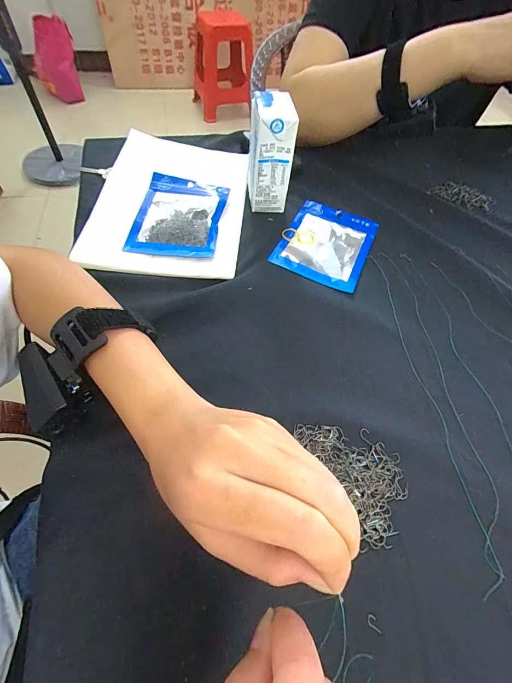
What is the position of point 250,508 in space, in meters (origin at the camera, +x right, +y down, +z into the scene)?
(-0.002, 0.060, 0.113)

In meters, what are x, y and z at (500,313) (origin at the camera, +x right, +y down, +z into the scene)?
(0.256, -0.030, 0.330)

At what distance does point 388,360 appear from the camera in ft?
0.948

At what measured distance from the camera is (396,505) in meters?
0.228

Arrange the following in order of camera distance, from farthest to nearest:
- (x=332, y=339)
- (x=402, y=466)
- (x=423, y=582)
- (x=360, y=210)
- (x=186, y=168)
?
(x=186, y=168) > (x=360, y=210) > (x=332, y=339) > (x=402, y=466) > (x=423, y=582)

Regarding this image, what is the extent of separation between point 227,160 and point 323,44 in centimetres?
20.6

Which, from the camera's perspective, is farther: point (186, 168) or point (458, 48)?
point (186, 168)

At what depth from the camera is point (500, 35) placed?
294 mm

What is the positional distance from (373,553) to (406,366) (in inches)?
5.98

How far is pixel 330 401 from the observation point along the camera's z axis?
26.7cm

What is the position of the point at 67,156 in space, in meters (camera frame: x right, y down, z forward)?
(-1.159, -1.139, 1.936)

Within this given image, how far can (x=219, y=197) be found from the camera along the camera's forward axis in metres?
0.389

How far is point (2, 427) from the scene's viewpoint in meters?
0.381

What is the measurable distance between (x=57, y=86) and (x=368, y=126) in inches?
101.35

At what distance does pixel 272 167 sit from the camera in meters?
0.352

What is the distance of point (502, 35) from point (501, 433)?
363 millimetres

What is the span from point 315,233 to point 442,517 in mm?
307

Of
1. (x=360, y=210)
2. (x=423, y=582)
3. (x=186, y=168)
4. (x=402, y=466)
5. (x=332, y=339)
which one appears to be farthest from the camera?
(x=186, y=168)

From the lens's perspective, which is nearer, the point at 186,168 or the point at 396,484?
the point at 396,484

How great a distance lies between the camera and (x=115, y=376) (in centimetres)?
20.0

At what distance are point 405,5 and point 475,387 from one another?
0.567 metres

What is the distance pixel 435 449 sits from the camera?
9.85 inches

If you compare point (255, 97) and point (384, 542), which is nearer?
point (384, 542)
